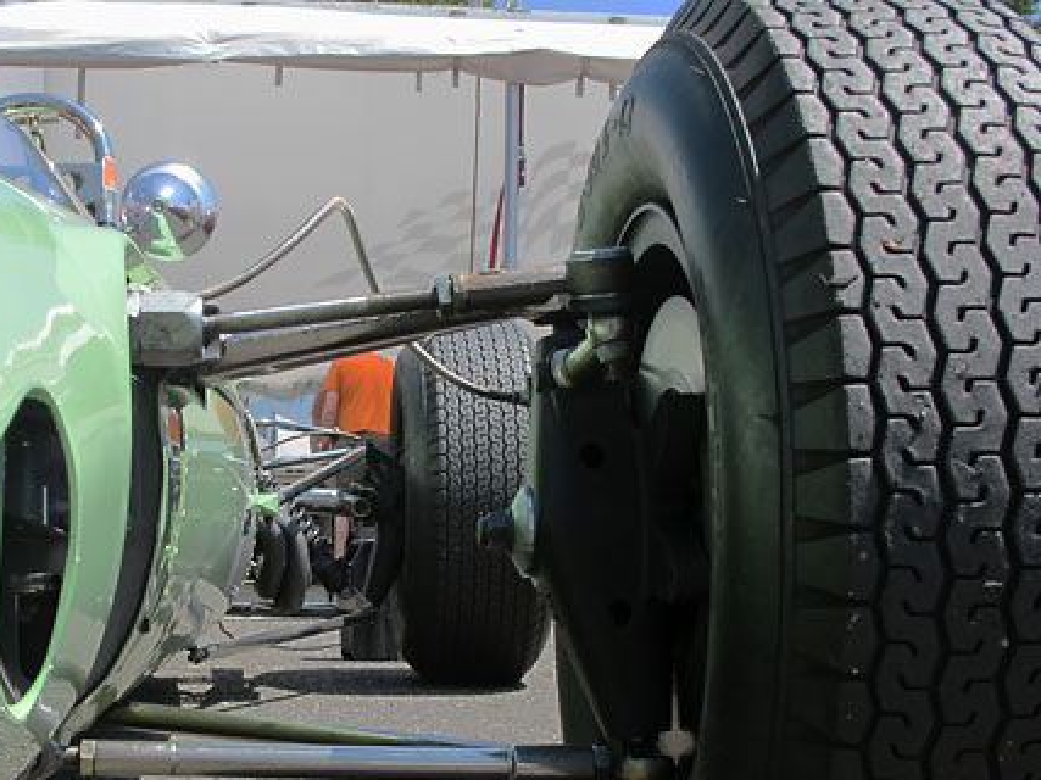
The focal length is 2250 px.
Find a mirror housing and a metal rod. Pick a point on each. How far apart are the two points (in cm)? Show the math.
Mirror housing: pixel (169, 210), depth ≈ 207.6 cm
Metal rod: pixel (347, 764), depth ≈ 137.4 cm
Difference across the image ≈ 46.8 cm
Depth difference = 207.6 - 137.4 = 70.2 cm
Distance = sqrt(difference across the image^2 + depth difference^2) = sqrt(46.8^2 + 70.2^2) = 84.4 cm
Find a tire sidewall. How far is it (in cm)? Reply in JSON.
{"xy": [737, 537], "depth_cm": 122.2}
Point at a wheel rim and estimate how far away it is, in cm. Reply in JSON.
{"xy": [647, 393], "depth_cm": 143.7}
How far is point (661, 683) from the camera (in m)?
1.390
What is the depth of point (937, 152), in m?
1.211
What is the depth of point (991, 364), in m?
1.175
